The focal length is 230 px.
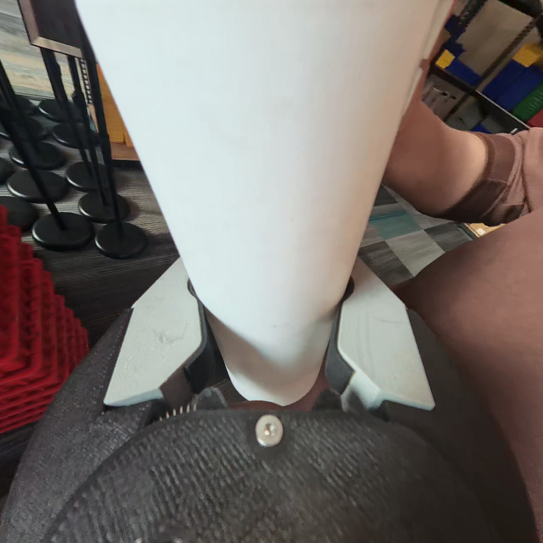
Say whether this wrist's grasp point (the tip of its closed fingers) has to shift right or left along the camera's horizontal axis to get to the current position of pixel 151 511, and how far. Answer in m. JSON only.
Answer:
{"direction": "left", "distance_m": 0.021}

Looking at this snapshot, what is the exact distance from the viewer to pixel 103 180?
1.391 meters

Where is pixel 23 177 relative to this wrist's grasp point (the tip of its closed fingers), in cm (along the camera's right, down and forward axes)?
(-132.5, -48.6, 106.4)

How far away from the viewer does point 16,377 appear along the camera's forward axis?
437 millimetres

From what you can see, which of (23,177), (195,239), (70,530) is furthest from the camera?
(23,177)

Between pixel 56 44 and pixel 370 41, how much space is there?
3.316 ft

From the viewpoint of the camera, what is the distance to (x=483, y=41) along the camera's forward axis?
299.4cm

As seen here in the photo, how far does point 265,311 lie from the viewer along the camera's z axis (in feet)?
0.259

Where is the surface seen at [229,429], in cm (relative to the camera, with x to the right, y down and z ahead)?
(-0.9, 3.5, 5.0)

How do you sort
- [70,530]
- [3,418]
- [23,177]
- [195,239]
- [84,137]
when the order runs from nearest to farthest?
[70,530] < [195,239] < [3,418] < [23,177] < [84,137]

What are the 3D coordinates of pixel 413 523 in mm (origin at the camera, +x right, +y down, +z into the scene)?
(24, 42, 38)

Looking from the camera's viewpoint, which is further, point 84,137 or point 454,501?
point 84,137

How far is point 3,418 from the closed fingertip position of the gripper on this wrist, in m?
0.965

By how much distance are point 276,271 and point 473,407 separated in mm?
61

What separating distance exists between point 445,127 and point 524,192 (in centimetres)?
14.7

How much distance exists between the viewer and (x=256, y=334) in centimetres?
8.9

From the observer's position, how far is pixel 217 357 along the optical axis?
3.353 feet

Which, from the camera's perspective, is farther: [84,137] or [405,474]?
[84,137]

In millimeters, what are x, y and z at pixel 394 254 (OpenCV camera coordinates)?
(1215, -169, 2253)

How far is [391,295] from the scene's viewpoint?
3.71 inches

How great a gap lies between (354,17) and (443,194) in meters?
0.319

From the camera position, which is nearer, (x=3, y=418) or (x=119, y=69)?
(x=119, y=69)

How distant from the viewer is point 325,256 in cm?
6.7

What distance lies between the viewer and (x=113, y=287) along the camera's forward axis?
112.4cm

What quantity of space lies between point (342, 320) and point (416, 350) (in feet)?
0.078

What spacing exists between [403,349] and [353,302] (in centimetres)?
2.5

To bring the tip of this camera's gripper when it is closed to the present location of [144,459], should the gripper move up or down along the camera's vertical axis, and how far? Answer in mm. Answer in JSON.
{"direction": "down", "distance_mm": 52}
